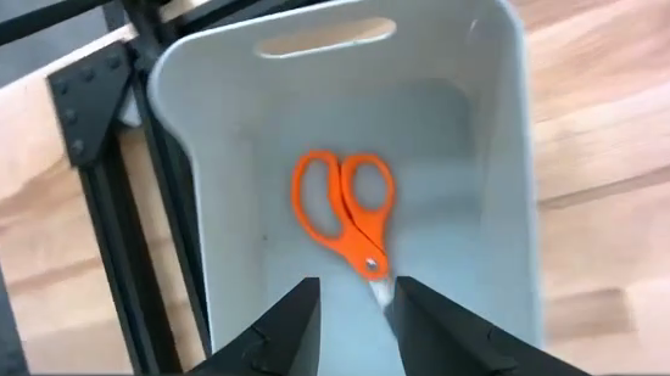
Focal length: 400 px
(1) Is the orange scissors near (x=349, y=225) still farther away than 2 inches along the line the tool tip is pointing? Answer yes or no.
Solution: Yes.
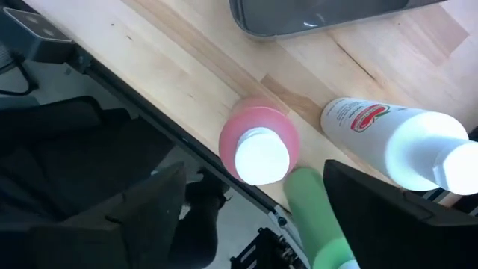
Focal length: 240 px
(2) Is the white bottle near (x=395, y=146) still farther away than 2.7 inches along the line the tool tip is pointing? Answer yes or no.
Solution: No.
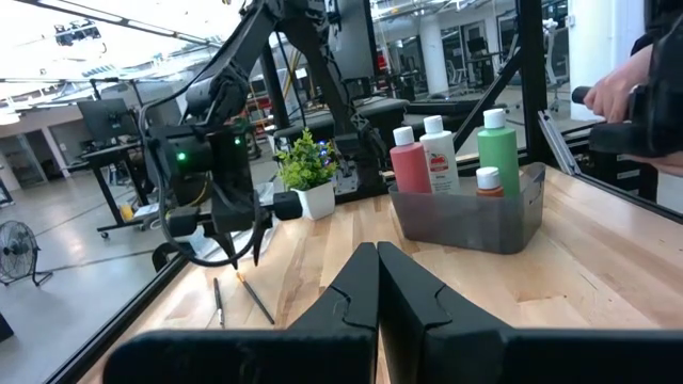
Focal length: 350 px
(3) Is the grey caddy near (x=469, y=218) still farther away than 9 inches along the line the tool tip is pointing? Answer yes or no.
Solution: Yes.
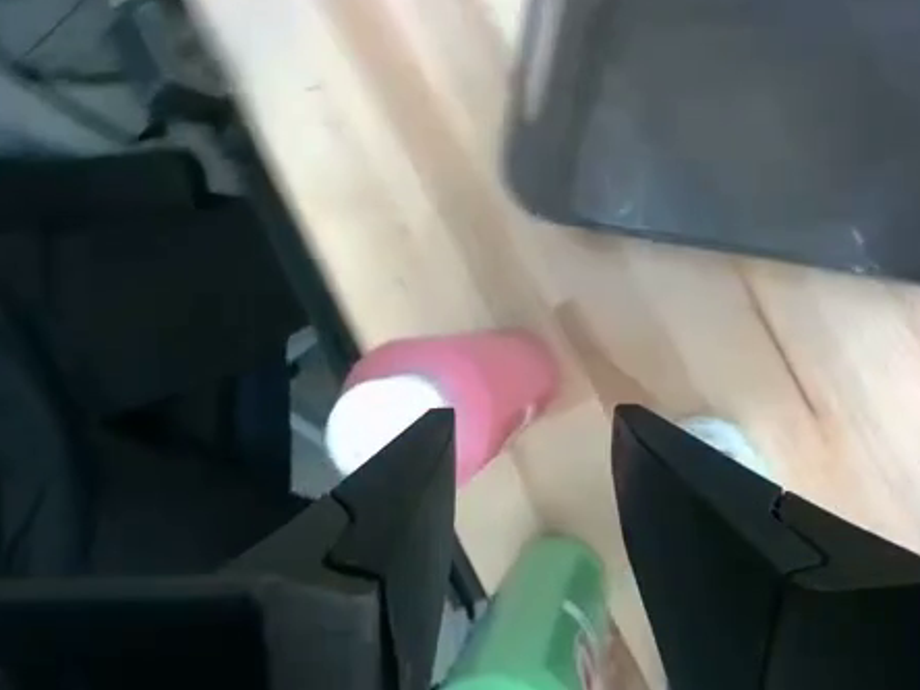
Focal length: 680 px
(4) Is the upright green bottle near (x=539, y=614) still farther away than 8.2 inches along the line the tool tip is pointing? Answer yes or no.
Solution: No.
